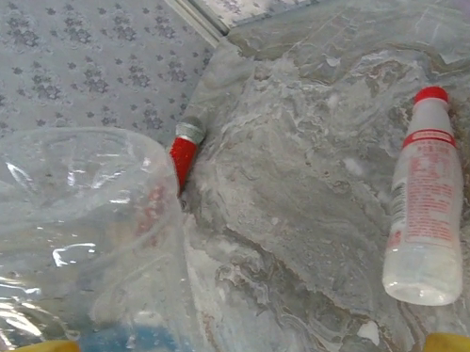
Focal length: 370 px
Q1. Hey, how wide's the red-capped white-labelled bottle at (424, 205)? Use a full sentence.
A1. The real width of the red-capped white-labelled bottle at (424, 205) is roughly 5.3 centimeters.

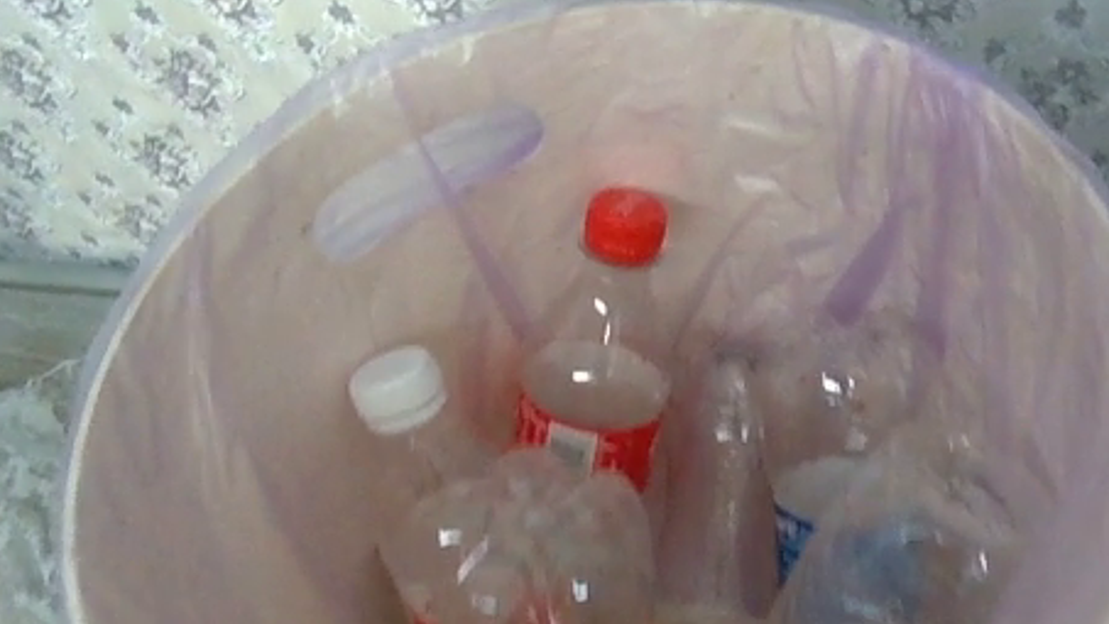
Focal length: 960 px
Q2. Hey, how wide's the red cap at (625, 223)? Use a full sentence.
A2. The real width of the red cap at (625, 223) is roughly 3.0 centimeters.

